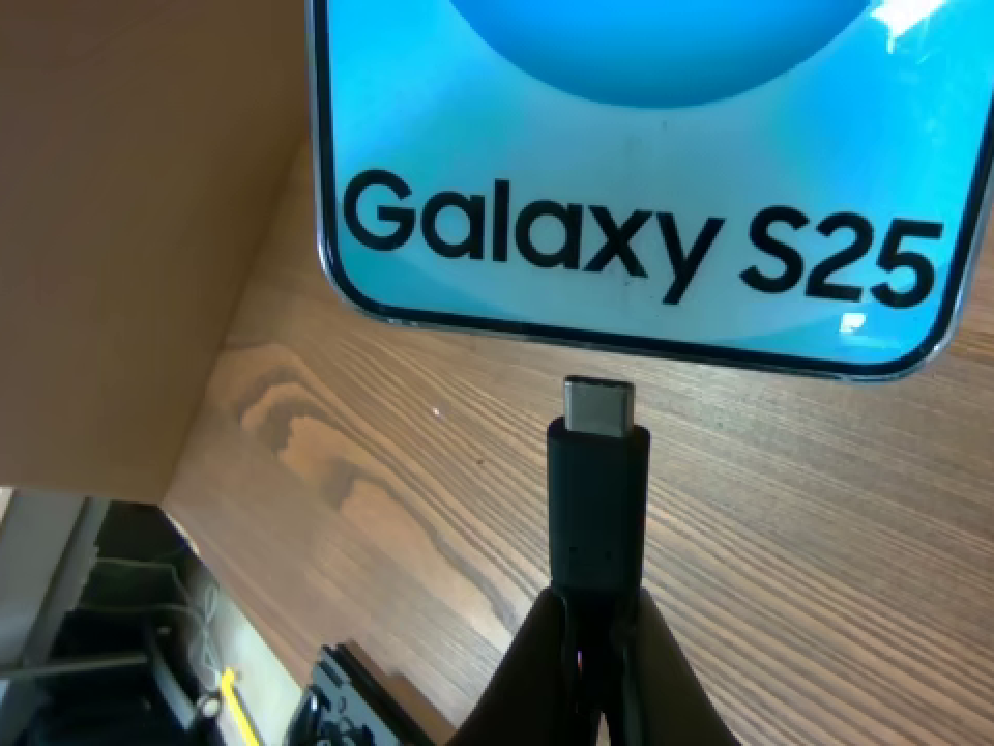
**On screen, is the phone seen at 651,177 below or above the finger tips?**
above

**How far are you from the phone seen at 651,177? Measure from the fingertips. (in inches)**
about 2.4 inches

